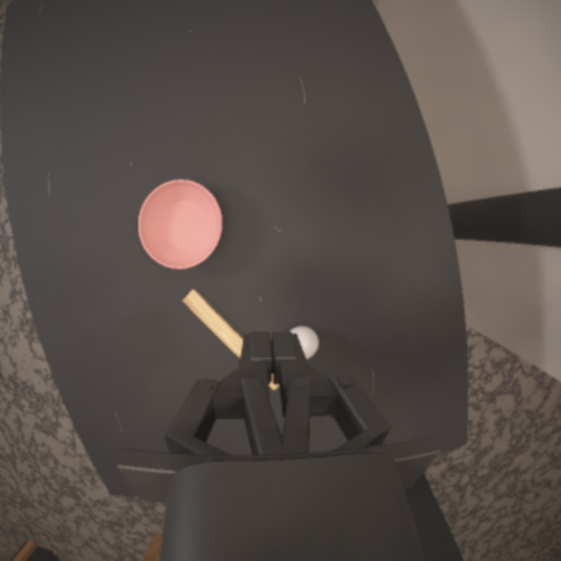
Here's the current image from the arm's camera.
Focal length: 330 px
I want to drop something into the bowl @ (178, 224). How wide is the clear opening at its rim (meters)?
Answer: About 0.089 m.
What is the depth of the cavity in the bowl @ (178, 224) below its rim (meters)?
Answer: About 0.018 m.
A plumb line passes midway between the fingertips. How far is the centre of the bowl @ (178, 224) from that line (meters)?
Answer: About 0.121 m.
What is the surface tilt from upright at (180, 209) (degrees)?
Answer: About 89 deg.
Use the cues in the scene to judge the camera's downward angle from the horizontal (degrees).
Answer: About 82 deg.
